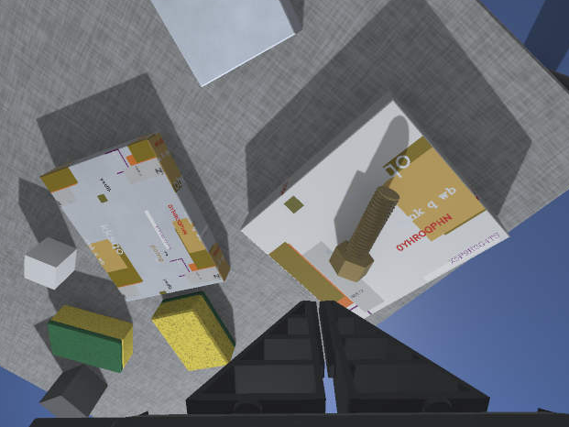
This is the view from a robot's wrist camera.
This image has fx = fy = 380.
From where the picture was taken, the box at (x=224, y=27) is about 264 mm away.
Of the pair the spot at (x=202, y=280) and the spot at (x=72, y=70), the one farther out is the spot at (x=202, y=280).
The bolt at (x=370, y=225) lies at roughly 305 mm from the camera.
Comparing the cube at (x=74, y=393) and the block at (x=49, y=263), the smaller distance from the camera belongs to the block.
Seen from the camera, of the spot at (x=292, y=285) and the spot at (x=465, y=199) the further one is the spot at (x=292, y=285).
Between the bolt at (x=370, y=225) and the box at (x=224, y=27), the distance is 183 mm.
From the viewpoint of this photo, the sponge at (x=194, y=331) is 438 mm away.
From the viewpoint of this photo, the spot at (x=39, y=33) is 330 mm away.
